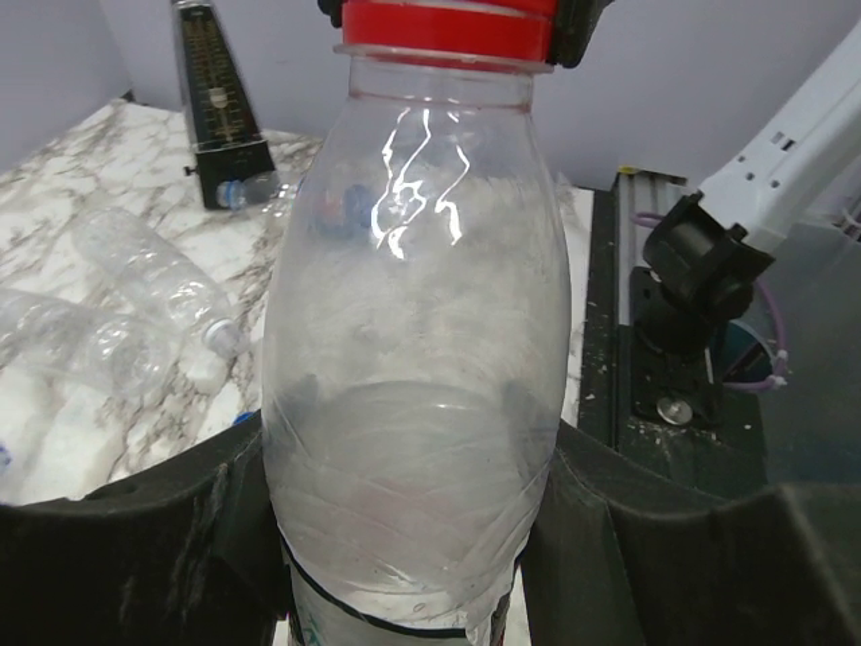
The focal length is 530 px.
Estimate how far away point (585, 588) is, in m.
0.074
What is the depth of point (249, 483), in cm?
9.1
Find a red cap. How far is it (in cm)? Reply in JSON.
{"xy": [509, 30], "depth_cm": 6.9}
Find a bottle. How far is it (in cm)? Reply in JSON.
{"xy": [168, 288], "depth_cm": 45.5}
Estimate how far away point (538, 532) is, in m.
0.102
